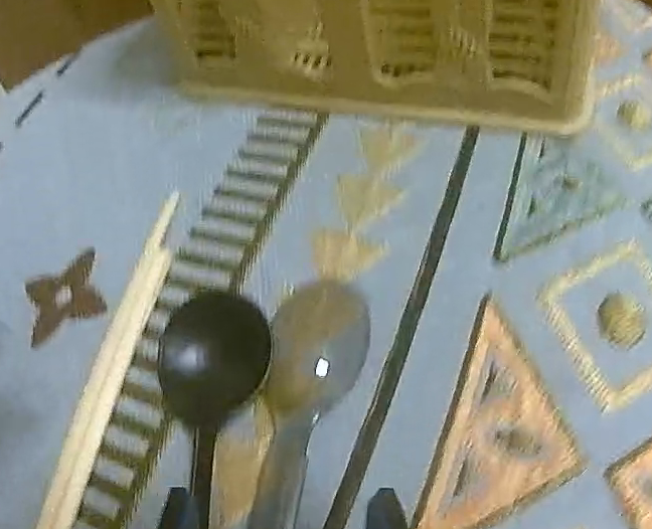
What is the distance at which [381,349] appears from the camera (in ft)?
0.620

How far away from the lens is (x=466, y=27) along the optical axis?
0.208m

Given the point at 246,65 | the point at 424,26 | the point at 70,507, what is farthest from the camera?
the point at 246,65

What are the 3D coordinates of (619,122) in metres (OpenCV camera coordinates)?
(0.122, -0.063, 0.235)

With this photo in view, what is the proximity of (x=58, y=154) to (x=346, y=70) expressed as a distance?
5.65 inches

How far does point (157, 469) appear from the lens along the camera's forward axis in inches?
6.92

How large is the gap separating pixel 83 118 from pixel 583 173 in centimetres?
23.4

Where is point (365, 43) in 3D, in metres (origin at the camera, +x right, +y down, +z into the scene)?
(0.016, -0.085, 0.227)

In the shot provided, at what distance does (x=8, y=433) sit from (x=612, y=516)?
19.7 centimetres

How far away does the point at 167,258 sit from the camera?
22.5 cm

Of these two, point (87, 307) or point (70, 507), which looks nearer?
point (70, 507)

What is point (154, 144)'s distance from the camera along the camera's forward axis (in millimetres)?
268

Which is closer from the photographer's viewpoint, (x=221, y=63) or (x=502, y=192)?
(x=502, y=192)

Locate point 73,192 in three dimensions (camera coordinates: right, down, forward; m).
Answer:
(-0.111, -0.035, 0.259)

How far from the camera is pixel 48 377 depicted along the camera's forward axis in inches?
7.96

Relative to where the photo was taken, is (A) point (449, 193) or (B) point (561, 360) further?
(A) point (449, 193)

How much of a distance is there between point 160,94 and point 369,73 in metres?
0.112

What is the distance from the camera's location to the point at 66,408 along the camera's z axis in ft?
0.635

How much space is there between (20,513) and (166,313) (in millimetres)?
85

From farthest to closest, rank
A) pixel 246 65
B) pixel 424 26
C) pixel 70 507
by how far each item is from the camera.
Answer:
pixel 246 65
pixel 424 26
pixel 70 507

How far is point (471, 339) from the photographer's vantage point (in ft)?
0.612

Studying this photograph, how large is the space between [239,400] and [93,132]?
17.3 cm

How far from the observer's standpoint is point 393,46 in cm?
22.5
